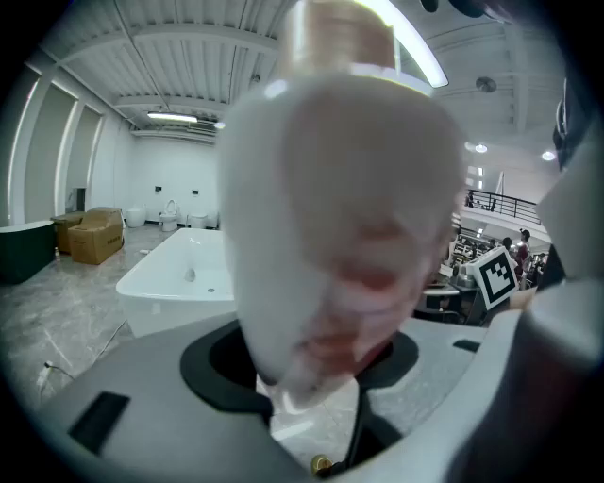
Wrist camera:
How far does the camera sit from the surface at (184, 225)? I'd say 341 cm.
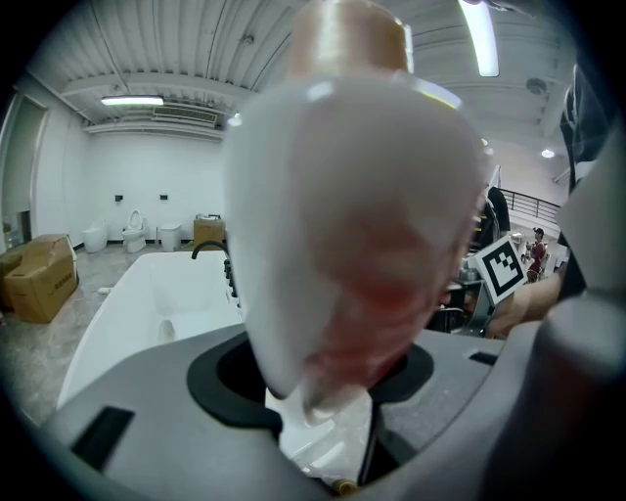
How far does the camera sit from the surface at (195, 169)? I'd say 253 cm.
